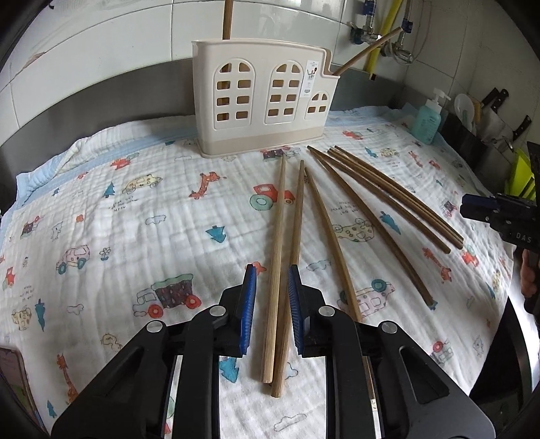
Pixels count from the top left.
Taking point 200,326 as the closer one, how much farther is point 449,182 in meters? No need to be exact. -> 0.23 m
How much distance separates the camera from point 292,93 in meters? No need to be exact. -> 0.22 m
Would you say point 231,235 lies more than 0.1 m from where the camera is? -> yes
Nearer to camera: point 407,327, or point 333,172? -> point 407,327
For this image, determine the depth of point 108,323. Report lengths in meters. No need to be exact. -> 0.10 m
Distance, point 108,323 to point 449,182 in meters? No need to be exact. -> 0.53 m
How long would a straight line from point 292,93 to point 200,326 be in meters? No need to be exact. -> 0.25 m
